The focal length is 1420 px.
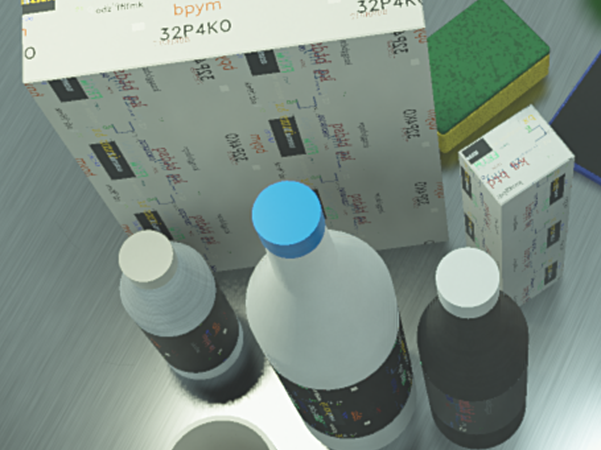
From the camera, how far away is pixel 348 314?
68.8 cm

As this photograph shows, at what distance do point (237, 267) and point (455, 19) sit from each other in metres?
0.220

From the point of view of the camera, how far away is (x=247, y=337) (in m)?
0.918

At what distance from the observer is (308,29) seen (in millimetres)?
676

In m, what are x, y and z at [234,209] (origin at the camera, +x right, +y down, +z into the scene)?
(-0.039, -0.009, 0.846)

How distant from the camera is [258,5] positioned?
68.5 centimetres

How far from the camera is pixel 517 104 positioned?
0.954 metres

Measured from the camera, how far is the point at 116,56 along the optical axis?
26.96 inches

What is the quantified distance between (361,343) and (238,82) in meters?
0.143

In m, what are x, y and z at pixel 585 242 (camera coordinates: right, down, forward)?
(0.184, 0.011, 0.911)

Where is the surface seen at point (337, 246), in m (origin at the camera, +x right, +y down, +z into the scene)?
(0.018, 0.010, 0.682)

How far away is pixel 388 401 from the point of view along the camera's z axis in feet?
2.645

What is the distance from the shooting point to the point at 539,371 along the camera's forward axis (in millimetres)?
883

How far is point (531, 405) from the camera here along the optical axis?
0.875 meters
